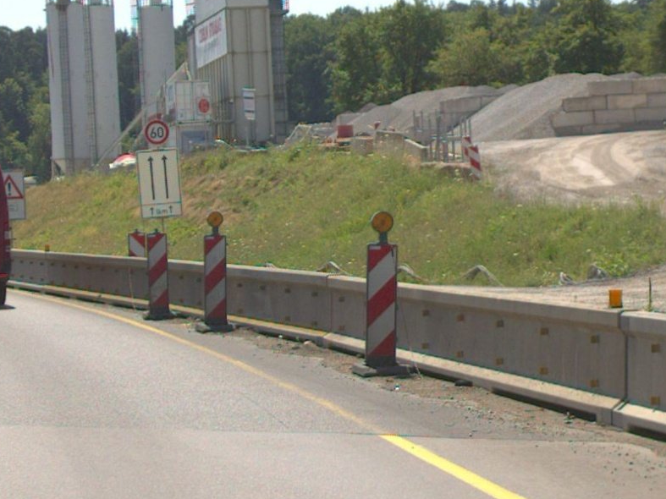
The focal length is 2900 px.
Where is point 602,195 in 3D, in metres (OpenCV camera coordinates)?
(6.92, -1.38, 74.90)

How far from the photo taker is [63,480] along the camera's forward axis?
1685 centimetres

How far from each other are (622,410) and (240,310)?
53.8 ft

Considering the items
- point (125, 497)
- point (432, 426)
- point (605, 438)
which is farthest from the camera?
point (432, 426)

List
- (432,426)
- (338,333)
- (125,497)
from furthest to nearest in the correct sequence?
(338,333)
(432,426)
(125,497)

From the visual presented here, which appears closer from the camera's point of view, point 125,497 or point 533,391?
point 125,497

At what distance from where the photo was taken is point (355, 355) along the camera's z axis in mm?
29805

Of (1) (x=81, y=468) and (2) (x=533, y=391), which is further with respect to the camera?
(2) (x=533, y=391)

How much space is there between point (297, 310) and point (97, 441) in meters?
15.4

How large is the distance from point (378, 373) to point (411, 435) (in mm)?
6721

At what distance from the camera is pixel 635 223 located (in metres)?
62.1

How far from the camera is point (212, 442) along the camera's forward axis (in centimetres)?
1954

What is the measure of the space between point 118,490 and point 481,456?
2876mm

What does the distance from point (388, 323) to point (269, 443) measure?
6909 mm

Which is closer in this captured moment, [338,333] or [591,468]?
[591,468]

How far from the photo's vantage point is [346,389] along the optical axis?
81.7ft

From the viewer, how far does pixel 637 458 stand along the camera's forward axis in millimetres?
17839

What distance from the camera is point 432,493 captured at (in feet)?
52.3

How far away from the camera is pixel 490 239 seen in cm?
6859

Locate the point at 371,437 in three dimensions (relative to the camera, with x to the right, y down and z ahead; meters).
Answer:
(0.26, 1.27, 19.65)

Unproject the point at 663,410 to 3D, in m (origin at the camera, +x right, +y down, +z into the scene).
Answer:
(2.21, 1.07, 19.45)

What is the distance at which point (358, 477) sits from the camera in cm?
1692

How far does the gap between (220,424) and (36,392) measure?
4.39m
